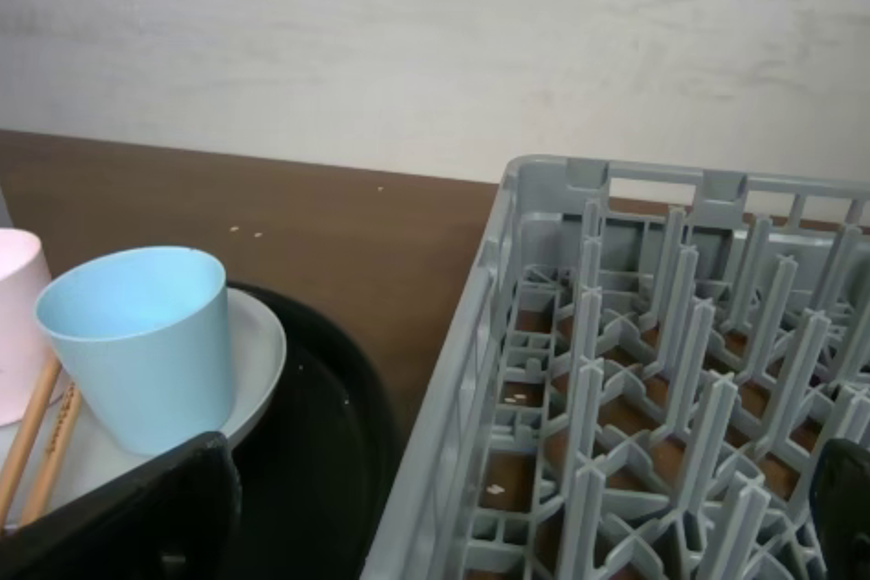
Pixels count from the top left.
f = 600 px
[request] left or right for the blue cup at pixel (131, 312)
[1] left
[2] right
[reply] 1
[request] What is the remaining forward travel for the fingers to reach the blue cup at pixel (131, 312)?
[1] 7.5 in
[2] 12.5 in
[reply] 1
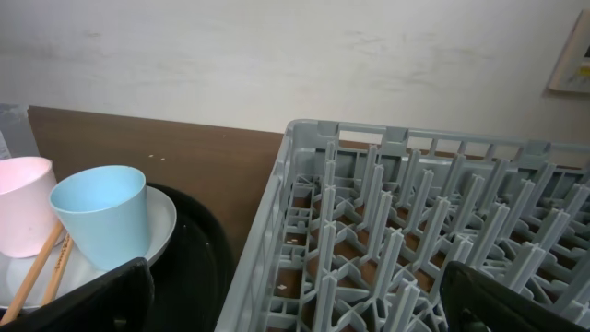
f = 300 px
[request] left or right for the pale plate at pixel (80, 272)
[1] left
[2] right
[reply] 1
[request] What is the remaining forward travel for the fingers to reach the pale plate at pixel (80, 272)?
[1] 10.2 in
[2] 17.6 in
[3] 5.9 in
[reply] 3
